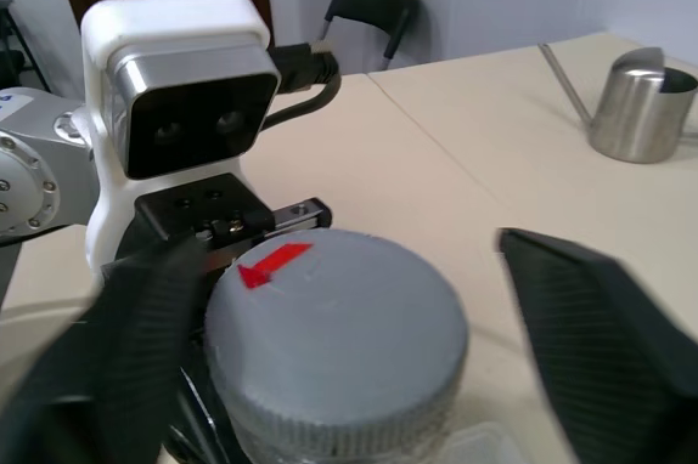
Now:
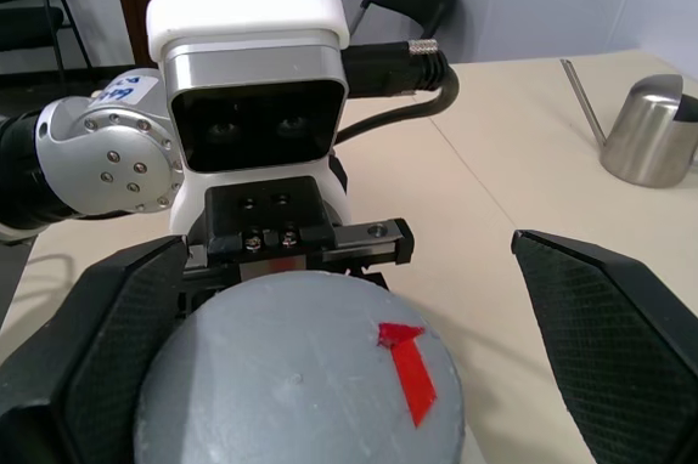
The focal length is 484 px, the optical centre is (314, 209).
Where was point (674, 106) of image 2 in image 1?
[658, 78]
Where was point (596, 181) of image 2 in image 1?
[589, 163]
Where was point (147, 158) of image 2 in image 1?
moved
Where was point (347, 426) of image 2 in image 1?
moved
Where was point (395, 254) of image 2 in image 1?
moved
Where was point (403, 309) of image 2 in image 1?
moved
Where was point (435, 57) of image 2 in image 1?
moved
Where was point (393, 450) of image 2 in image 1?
moved
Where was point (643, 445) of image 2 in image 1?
on the gripper
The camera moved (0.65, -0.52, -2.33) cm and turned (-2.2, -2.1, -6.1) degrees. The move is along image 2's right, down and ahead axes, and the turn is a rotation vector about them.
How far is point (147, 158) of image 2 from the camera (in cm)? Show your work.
Match in image 1: it moved, so can't triangulate
Depth by eye ~ 21.4 cm
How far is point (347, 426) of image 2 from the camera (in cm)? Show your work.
Match in image 1: it moved, so can't triangulate
Depth by eye ~ 6.5 cm
